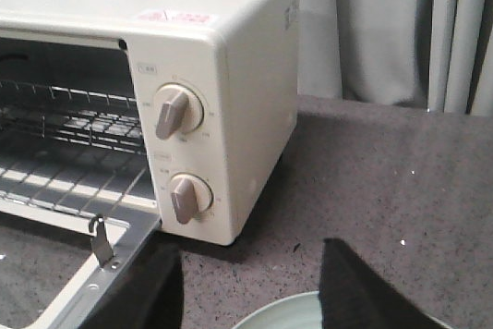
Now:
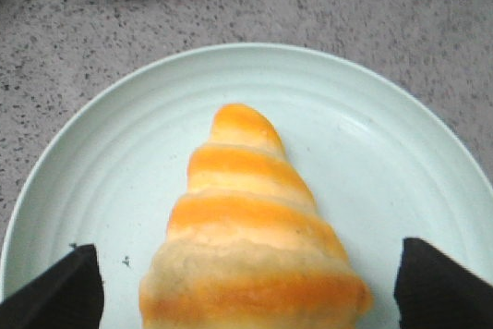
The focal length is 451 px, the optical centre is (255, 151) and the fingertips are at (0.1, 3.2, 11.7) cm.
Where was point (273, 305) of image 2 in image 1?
out of view
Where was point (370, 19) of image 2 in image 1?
[413, 267]
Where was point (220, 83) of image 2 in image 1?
[307, 320]
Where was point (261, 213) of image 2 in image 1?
out of view
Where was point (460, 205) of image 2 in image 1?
out of view
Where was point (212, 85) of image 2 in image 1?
[302, 322]
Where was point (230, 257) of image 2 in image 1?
out of view
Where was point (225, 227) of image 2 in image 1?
out of view
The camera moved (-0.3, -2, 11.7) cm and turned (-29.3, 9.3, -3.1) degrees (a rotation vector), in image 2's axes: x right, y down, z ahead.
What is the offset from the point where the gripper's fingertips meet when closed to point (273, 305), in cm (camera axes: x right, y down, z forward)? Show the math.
Match in image 1: out of view, so can't triangulate
Depth ≈ 14.6 cm
Right of the camera = (x - centre x) * depth / focal length = (273 - 255) * 14.6 / 451 = 0.6 cm
Down from the camera = (y - centre y) * depth / focal length = (305 - 151) * 14.6 / 451 = 5.0 cm
Offset = (right, down, depth) - fingertips = (0.6, 5.0, 14.6) - (0.1, 3.2, 11.7) = (0.5, 1.8, 2.9) cm
Is that point where the fingertips would close? no
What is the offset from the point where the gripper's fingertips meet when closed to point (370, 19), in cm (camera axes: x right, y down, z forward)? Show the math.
Match in image 1: (413, 267)
Lens distortion: small
With the camera's turn undone = (413, 267) rotated by (29.3, -9.3, 3.1) degrees = (333, 37)
Parallax in x = 333 - 370 = -37 px
Pixels from centre = 333 - 255 = 78 px
Depth = (focal length * move right - pixels from centre * move ahead) / parallax = (451 * (-0.3) - 78 * 11.7) / (-37) = (-135.3 - 912.6) / (-37) = -1047.9 / (-37) = 28.3 cm
Right of the camera = (x - centre x) * depth / focal length = (370 - 255) * 28.3 / 451 = 7.2 cm
Down from the camera = (y - centre y) * depth / focal length = (19 - 151) * 28.3 / 451 = -8.3 cm
Offset = (right, down, depth) - fingertips = (7.2, -8.3, 28.3) - (0.1, 3.2, 11.7) = (7.1, -11.5, 16.6) cm
Is that point where the fingertips would close? no
